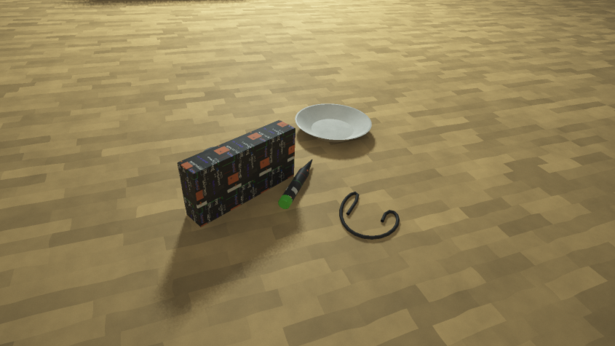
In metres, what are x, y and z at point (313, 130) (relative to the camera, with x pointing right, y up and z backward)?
(0.012, 0.085, -0.755)

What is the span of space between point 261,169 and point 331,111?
298 mm

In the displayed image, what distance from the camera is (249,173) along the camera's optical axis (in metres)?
0.549

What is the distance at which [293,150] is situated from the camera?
60.3cm

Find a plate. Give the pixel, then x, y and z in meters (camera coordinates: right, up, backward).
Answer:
(333, 122), at (0.055, 0.107, -0.790)

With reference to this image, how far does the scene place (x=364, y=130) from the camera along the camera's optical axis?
0.734 meters

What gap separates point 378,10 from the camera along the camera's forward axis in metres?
1.682

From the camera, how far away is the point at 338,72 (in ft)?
3.397

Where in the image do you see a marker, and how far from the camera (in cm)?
(295, 186), 58.2 cm

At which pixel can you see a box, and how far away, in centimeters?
(236, 171), 52.8 centimeters

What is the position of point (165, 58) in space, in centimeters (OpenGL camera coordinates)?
(-39.8, 32.1, -105.6)

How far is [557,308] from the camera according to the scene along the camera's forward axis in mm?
447

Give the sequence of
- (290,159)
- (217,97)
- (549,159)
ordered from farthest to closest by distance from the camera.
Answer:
(217,97), (549,159), (290,159)

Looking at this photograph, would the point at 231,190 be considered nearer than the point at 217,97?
Yes

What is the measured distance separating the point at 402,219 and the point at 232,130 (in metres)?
0.379

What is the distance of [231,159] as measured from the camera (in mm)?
511

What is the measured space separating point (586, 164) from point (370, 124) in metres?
0.411

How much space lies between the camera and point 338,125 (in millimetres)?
778

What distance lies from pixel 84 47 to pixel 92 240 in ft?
2.749

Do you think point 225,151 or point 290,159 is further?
point 290,159
